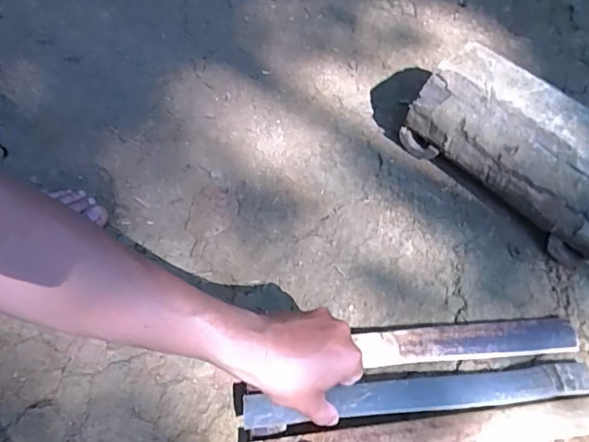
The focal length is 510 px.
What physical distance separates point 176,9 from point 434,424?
2.555 ft

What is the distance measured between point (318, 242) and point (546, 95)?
0.32m

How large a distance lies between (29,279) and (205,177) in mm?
360

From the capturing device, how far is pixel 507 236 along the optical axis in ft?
2.03

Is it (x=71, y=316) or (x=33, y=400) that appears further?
(x=33, y=400)

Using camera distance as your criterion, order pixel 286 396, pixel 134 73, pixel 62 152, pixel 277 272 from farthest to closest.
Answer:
pixel 134 73 > pixel 62 152 > pixel 277 272 > pixel 286 396

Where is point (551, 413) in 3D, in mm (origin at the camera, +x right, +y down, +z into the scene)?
(253, 189, 490)

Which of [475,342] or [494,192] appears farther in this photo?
[494,192]

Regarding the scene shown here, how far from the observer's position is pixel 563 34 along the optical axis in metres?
0.80

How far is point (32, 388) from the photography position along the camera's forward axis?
51.8cm

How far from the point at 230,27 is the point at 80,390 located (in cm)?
63.3

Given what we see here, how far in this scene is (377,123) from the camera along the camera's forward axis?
72.6cm

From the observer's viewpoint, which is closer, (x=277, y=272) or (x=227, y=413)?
(x=227, y=413)

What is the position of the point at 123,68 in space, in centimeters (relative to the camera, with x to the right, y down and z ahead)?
(-27.2, -24.3, 82.2)

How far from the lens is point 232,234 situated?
62.9 centimetres

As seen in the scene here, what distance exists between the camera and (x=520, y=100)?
1.903 ft

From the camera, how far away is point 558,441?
19.07 inches

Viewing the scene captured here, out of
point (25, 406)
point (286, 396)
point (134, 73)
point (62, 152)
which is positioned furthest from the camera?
point (134, 73)

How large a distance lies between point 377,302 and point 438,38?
1.617 ft

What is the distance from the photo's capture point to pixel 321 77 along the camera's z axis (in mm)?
794

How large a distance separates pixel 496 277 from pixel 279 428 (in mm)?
300

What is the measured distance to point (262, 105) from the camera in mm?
760

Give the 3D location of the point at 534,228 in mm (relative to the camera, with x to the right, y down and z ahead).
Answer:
(294, 10, 614)
